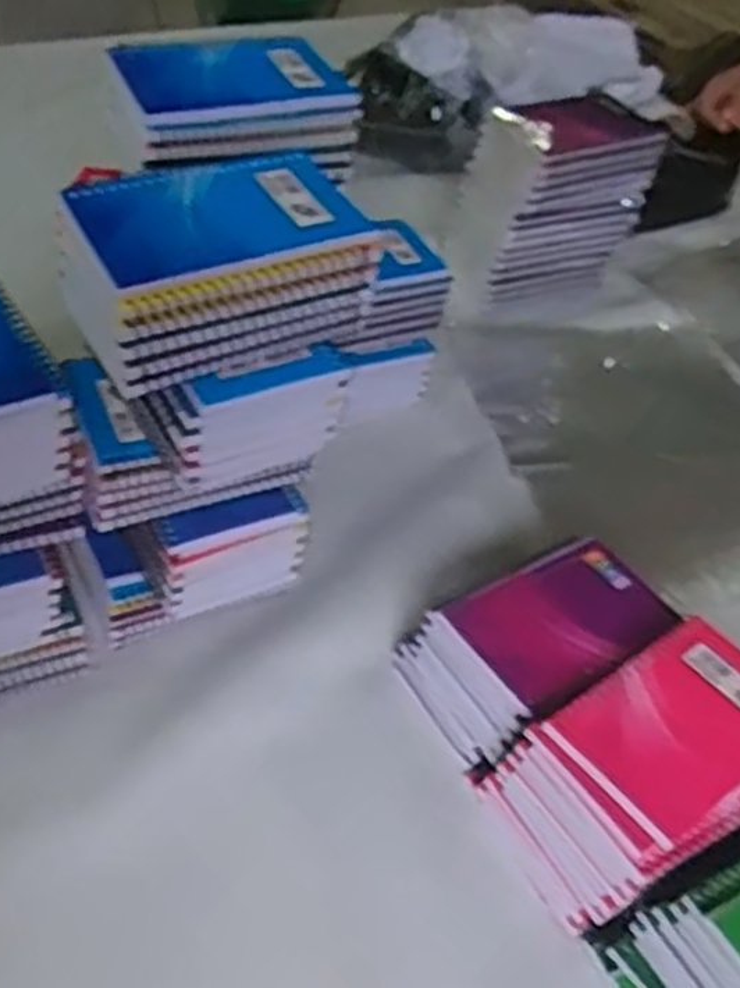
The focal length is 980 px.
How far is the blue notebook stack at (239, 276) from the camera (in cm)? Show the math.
Edge pixels: (68, 311), (374, 222)
Actual size ≈ 15.5 cm
Apparent size = √((374 − 68)² + (311 − 222)²) = 319 px
Depth = focal length × actual size ÷ apparent size = 980 × 15.5 ÷ 319 = 47.6 cm
